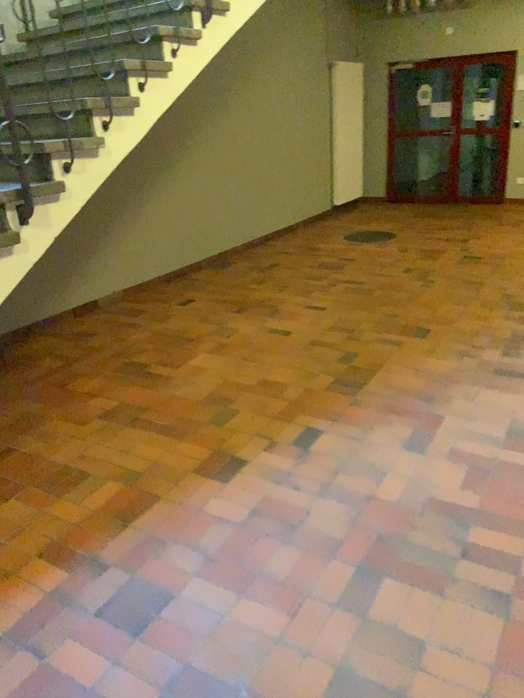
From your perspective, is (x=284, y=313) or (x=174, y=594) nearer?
(x=174, y=594)

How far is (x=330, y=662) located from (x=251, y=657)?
241mm

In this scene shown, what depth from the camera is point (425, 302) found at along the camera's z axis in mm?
4727

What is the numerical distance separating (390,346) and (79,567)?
2.52 metres

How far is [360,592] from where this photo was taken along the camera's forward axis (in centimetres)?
199

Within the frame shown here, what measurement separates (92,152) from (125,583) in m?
1.87

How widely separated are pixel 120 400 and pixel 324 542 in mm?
1693

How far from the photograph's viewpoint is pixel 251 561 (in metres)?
2.15

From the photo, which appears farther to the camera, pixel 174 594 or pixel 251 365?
pixel 251 365

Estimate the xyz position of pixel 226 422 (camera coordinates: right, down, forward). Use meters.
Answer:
(-0.19, 0.44, 3.15)

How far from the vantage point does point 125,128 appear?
9.46 feet

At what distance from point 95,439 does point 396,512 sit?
159 centimetres

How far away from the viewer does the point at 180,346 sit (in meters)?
4.22

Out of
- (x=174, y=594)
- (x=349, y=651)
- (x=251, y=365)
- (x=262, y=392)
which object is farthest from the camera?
(x=251, y=365)

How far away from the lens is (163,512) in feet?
8.03

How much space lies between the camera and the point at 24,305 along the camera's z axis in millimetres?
4562

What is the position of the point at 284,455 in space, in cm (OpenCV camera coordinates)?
(11, 55, 282)

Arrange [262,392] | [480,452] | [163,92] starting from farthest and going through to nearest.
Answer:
[262,392] → [163,92] → [480,452]

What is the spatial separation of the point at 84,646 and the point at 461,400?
2255mm

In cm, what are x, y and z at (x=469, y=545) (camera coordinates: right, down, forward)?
(78, 76, 217)

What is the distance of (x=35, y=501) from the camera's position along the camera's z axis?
2566 millimetres

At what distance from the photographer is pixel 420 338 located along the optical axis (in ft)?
13.3

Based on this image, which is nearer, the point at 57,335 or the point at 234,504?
the point at 234,504
